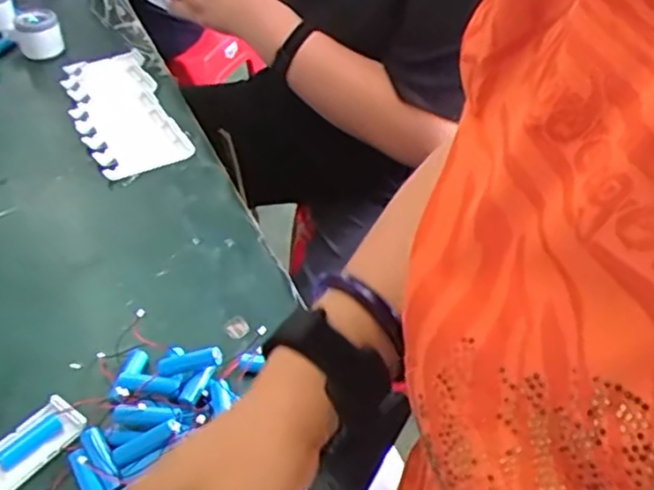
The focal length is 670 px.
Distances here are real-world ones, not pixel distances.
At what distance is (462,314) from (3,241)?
1.885 feet

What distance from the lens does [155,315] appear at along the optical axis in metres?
0.562

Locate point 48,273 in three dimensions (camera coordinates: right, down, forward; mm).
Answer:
(-262, 27, 629)

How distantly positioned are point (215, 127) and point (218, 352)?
63.1 centimetres

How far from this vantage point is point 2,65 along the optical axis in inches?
35.50

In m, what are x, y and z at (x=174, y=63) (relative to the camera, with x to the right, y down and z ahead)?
(-0.341, -0.408, 1.503)

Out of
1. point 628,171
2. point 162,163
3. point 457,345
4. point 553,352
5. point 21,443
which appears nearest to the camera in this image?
point 628,171

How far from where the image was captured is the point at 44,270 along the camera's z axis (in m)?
0.632

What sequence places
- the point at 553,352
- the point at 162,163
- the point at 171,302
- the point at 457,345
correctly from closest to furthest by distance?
1. the point at 553,352
2. the point at 457,345
3. the point at 171,302
4. the point at 162,163

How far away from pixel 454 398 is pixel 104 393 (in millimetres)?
393

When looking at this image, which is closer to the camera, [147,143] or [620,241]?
[620,241]

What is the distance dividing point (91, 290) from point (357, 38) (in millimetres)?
428

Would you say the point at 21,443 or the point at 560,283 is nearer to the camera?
the point at 560,283

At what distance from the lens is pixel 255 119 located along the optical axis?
1.107 metres

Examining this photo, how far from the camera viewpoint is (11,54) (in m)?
0.924

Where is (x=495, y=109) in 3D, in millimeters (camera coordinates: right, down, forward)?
(60, -48, 237)

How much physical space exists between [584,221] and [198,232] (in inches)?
20.70

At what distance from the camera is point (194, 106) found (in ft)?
3.488

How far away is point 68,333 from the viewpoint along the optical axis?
0.566 meters

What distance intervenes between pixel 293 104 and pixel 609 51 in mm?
970

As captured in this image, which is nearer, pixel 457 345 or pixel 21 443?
pixel 457 345

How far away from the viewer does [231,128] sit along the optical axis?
1.087 metres

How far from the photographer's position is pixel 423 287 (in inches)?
8.98
